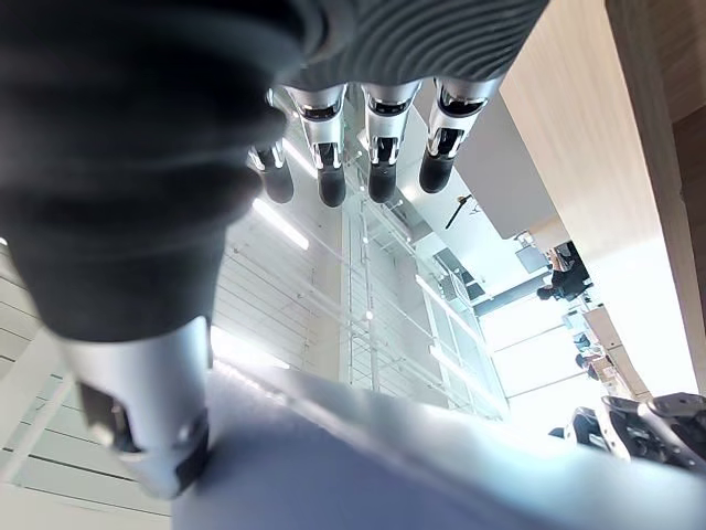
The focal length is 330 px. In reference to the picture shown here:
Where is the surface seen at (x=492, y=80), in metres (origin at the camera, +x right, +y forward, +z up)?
(0.041, 0.093, 0.054)

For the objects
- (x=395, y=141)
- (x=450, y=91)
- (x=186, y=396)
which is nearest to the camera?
(x=186, y=396)

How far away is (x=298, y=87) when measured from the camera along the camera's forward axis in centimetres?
8.3

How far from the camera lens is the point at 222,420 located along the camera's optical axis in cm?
9.5

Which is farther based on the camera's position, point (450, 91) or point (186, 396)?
point (450, 91)

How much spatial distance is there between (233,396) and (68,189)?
2.79 inches

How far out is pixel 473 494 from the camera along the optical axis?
0.058m

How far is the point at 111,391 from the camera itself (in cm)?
6.1

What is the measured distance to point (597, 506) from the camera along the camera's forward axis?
62 millimetres

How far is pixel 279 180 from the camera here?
6.76 inches

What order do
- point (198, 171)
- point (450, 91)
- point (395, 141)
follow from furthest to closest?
1. point (395, 141)
2. point (450, 91)
3. point (198, 171)

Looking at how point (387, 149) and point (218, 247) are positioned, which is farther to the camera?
point (387, 149)

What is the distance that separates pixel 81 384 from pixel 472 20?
100 mm

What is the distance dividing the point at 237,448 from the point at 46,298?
0.197ft

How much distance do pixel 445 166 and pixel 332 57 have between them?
4.68 inches

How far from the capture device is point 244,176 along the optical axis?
0.056 m

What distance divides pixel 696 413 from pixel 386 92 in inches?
9.47

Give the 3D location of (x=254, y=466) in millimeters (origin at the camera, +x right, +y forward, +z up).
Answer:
(-23, 85, -48)

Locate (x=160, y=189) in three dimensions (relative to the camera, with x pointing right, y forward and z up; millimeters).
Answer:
(-26, 48, 12)

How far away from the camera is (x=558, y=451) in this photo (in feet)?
0.267

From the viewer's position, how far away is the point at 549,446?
0.082 meters

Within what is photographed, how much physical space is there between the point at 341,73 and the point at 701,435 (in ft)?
0.830

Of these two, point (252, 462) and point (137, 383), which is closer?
point (137, 383)
